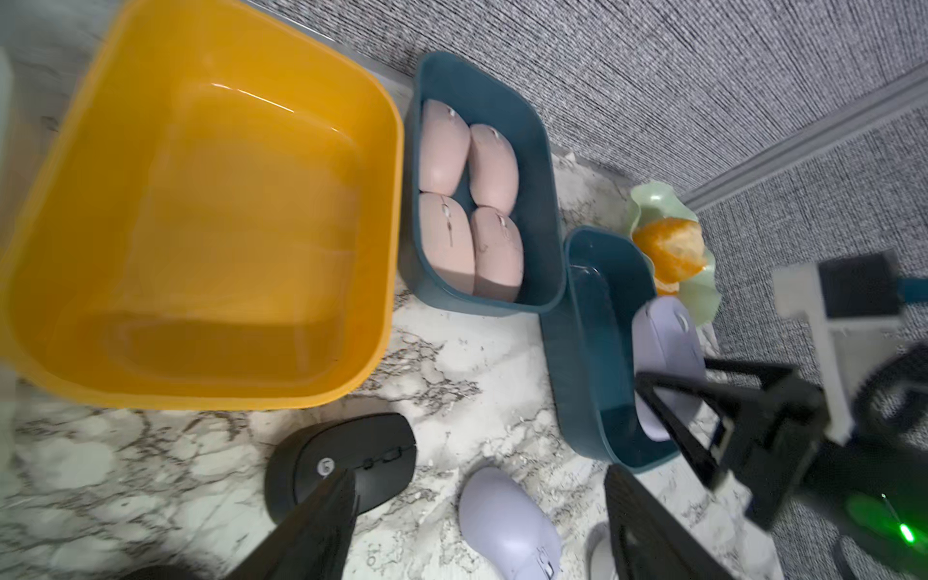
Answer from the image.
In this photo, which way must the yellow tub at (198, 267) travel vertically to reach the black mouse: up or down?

down

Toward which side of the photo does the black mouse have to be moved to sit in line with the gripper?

right

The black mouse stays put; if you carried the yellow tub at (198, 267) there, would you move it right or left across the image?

right

